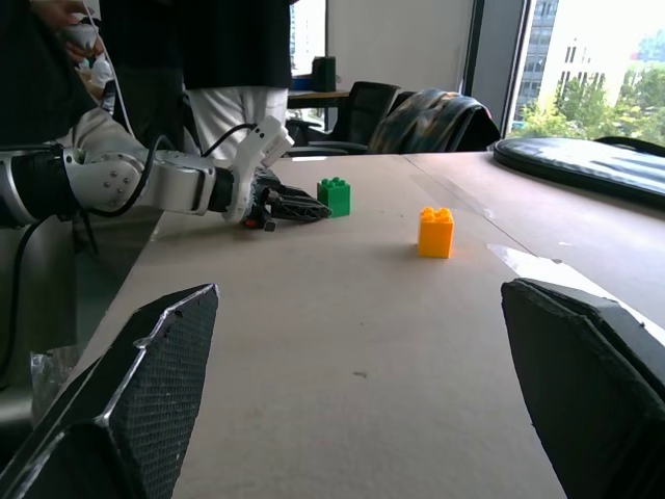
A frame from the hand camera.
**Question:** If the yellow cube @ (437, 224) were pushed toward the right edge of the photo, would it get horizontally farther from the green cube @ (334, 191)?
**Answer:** yes

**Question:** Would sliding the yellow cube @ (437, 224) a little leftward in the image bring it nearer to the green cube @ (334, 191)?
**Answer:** yes

